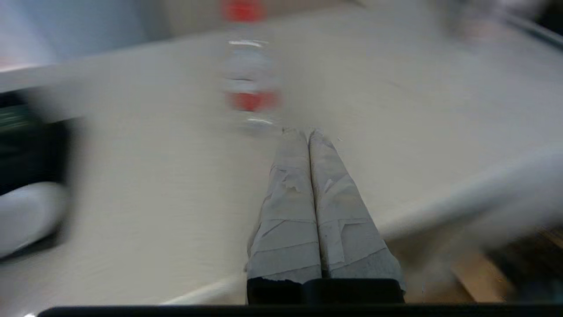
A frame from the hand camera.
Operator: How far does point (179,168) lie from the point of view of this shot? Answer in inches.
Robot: Approximately 17.1 inches.
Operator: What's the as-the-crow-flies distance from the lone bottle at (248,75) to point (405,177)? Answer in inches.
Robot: Approximately 11.0 inches.
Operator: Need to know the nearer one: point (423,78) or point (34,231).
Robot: Point (34,231).
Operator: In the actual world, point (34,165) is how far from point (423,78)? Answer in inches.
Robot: Approximately 27.3 inches.
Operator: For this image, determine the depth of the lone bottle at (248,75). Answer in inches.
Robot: Approximately 16.0 inches.
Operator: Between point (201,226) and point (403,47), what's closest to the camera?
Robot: Point (201,226).
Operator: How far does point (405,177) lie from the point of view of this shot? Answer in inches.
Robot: Approximately 16.9 inches.
